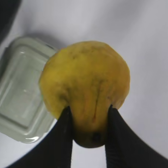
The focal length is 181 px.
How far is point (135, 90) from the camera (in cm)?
32.5
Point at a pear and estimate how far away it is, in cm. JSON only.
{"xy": [85, 90], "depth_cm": 11.0}
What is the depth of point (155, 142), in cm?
33.2
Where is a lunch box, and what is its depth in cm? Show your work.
Position in the image: (14, 105)
Edge pixels: (5, 134), (48, 44)
Apparent size = sqrt((48 - 5)**2 + (134 - 44)**2) = 100 px
True size ~ 14.7 cm
Depth = focal length * true size / apparent size = 181 * 14.7 / 100 = 26.6 cm
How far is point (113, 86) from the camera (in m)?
0.117
